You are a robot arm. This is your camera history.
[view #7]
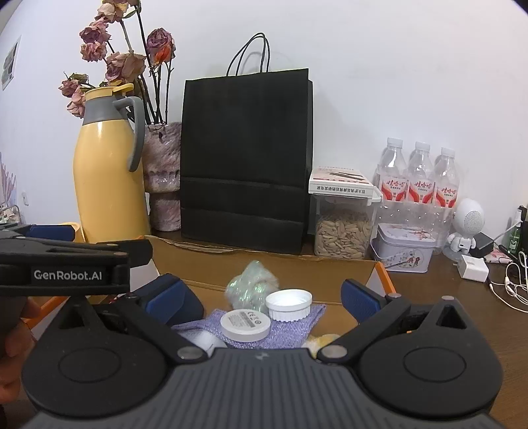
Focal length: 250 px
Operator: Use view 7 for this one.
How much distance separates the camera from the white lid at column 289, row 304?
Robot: Approximately 20.1 cm.
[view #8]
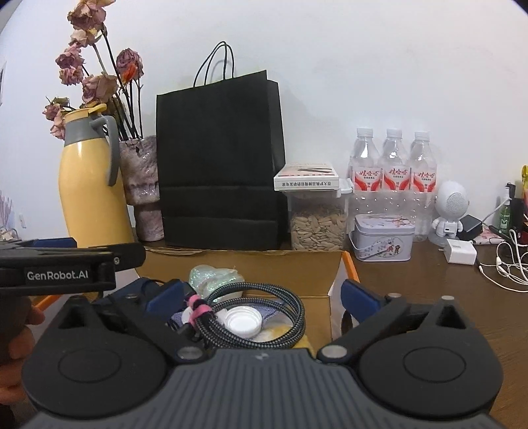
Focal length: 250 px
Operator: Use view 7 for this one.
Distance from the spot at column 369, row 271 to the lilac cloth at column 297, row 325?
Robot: Approximately 14.0 cm.
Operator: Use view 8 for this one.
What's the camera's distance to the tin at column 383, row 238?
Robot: Approximately 37.7 cm.
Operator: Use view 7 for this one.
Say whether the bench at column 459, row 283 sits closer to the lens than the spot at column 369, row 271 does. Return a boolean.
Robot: False
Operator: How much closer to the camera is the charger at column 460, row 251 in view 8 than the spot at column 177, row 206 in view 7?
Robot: 19.1 cm.
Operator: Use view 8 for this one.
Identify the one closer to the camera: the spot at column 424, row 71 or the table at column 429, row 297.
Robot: The table at column 429, row 297.
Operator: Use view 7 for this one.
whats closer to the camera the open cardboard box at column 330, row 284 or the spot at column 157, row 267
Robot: The open cardboard box at column 330, row 284.
